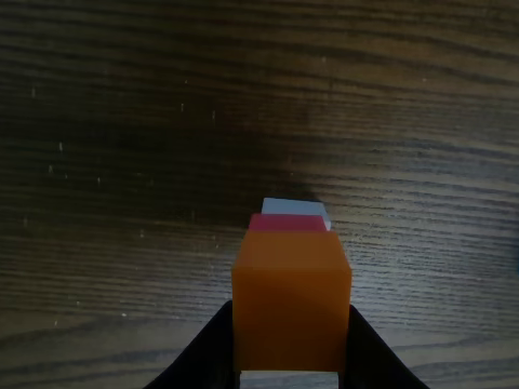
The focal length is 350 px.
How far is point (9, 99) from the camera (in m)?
0.140
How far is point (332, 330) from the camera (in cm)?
8.3
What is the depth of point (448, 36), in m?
0.137
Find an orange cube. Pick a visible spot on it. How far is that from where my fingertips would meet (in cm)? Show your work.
Where the fingertips would meet: at (286, 325), depth: about 9.6 cm
Orange cube: at (291, 269), depth: about 8.0 cm
Forward = object depth - fingertip depth = 8.0 - 9.6 = -1.6 cm
Right of the fingertips: about 0.1 cm
Down from the fingertips: about -1.9 cm
Distance = sqrt(forward^2 + right^2 + down^2) = sqrt((-1.6)^2 + 0.1^2 + (-1.9)^2) = 2.5 cm
